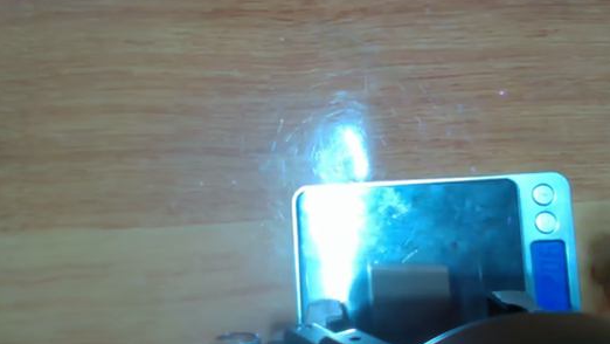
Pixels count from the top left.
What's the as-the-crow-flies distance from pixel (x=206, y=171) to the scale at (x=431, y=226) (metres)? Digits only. 0.112
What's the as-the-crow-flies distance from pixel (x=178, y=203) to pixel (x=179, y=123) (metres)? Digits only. 0.040
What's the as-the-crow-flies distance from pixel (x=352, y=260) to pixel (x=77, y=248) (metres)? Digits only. 0.136
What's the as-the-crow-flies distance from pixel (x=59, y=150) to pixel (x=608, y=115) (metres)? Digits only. 0.270
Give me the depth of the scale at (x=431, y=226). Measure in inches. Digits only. 9.3
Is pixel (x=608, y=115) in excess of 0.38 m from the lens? no
